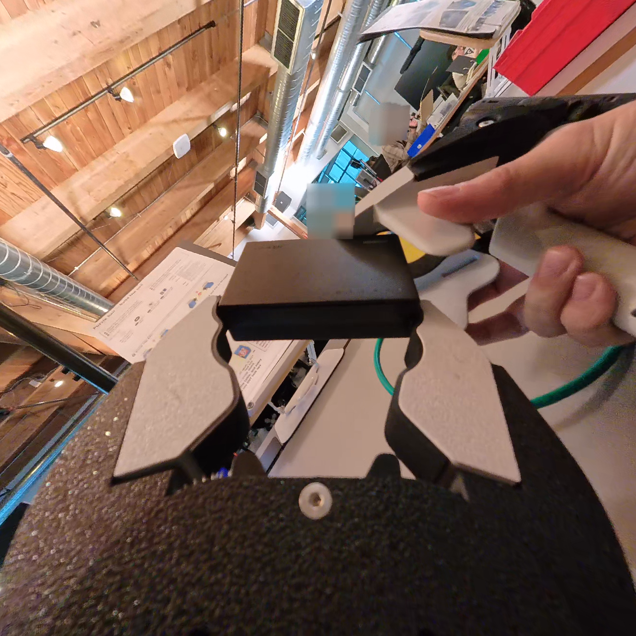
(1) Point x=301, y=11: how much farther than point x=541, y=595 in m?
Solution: approximately 2.82 meters
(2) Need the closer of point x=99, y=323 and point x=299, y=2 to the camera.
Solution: point x=99, y=323
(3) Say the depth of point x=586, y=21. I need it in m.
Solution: approximately 0.45 meters
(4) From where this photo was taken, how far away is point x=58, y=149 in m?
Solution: approximately 2.35 meters
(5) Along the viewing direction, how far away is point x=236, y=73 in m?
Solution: approximately 3.71 meters
